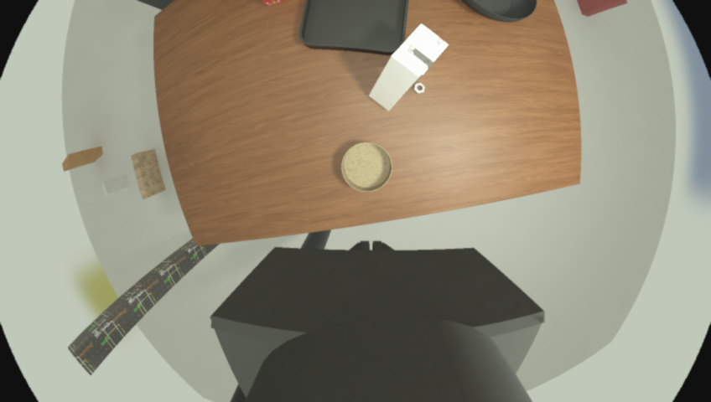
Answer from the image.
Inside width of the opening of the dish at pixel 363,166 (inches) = 3.8 inches
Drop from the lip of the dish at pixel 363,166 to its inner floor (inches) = 1.1 inches
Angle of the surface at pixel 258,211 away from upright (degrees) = 90°
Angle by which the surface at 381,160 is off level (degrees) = 0°
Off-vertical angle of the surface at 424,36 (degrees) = 90°
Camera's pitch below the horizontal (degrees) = 72°
